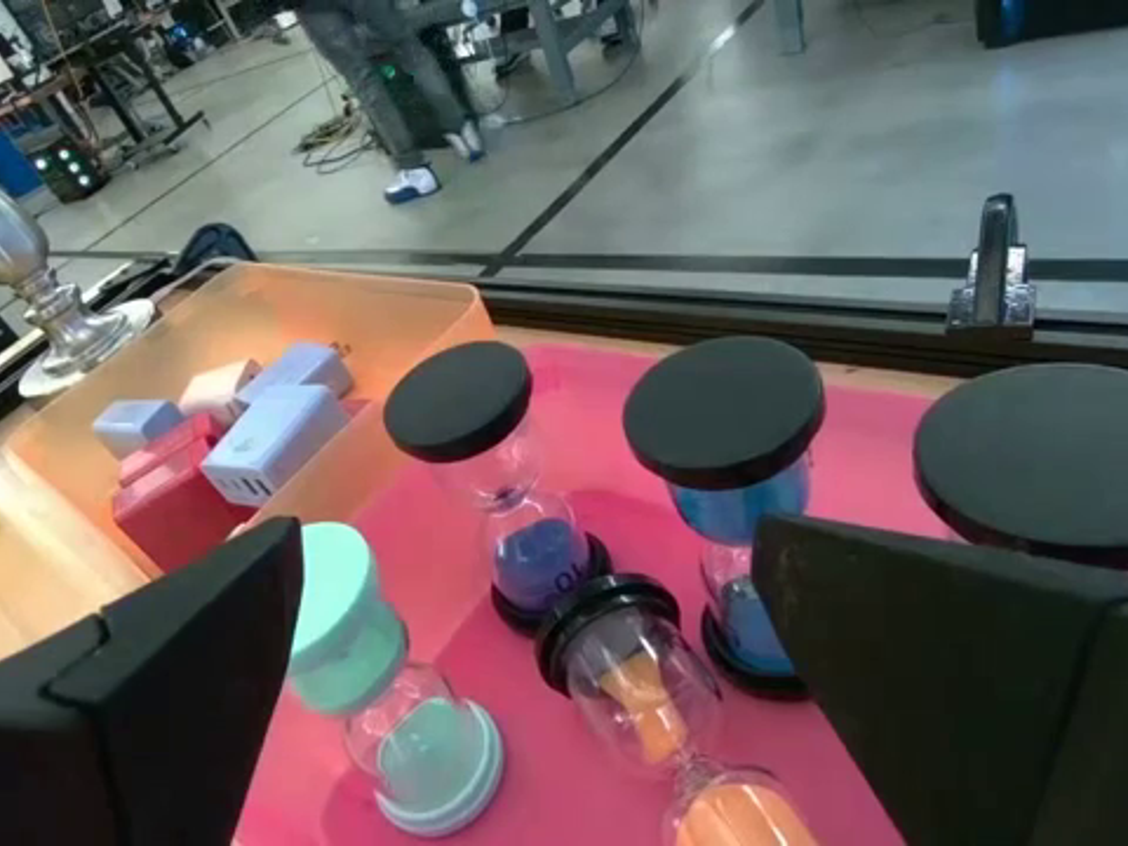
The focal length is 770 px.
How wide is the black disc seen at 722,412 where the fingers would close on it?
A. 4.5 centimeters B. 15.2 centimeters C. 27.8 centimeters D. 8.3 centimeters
A
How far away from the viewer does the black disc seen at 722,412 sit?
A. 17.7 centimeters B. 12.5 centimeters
A
